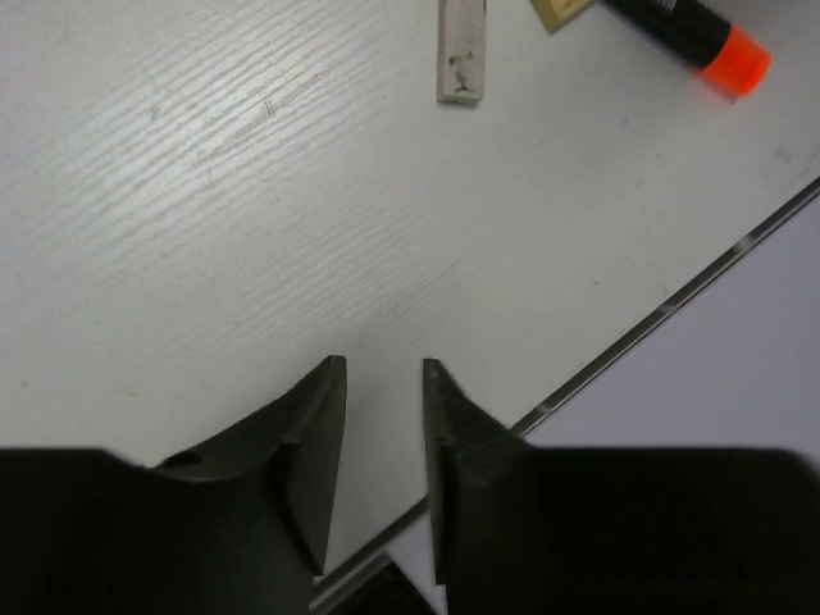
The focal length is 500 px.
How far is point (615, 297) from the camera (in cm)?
28.4
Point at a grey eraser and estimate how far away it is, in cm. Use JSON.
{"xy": [463, 49], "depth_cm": 23.4}
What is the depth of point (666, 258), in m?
0.290
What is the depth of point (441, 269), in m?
0.255
